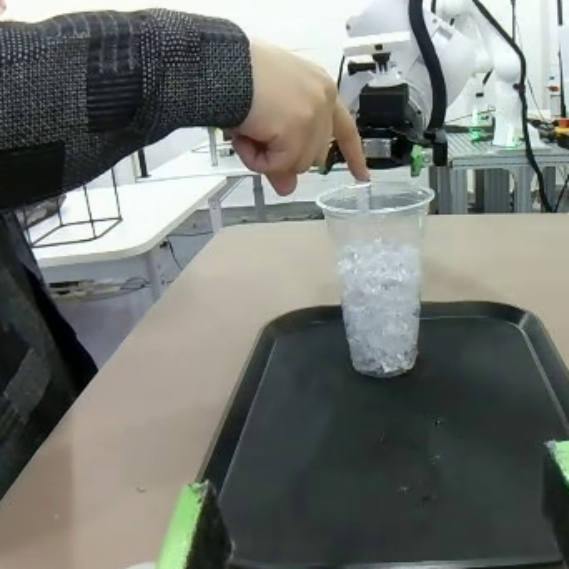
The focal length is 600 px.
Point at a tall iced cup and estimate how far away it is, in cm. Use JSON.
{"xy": [376, 218], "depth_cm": 42.4}
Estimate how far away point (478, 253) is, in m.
0.755
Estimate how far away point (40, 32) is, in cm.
27.5
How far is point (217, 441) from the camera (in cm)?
40.3
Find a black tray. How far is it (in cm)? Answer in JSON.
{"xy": [343, 471], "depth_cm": 38.9}
